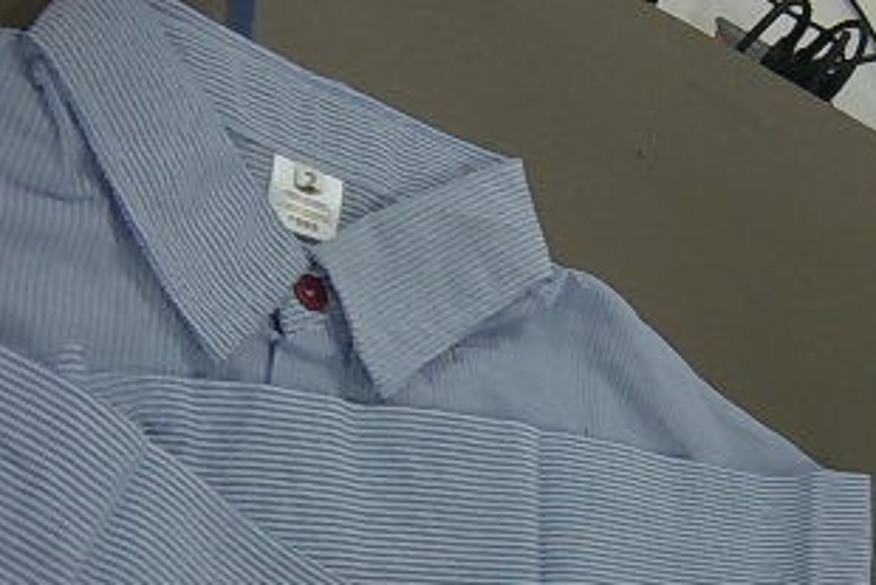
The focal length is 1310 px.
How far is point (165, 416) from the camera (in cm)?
38.5
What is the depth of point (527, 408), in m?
0.475
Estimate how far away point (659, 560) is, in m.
0.496
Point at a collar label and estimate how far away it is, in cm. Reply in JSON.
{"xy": [300, 204], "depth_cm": 43.6}
